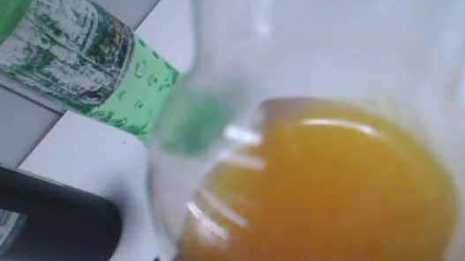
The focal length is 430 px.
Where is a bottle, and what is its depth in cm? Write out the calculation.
Position in the image: (65, 48)
Edge pixels: (48, 97), (96, 4)
Span in the image = √((96 − 48)² + (97 − 4)²) = 105 px
True span ≈ 5.4 cm
Distance = focal length × true span / span in the image = 430 × 5.4 / 105 = 22.1 cm
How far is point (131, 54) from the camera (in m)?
0.242
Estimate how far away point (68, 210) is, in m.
0.294
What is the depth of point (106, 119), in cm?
25.6
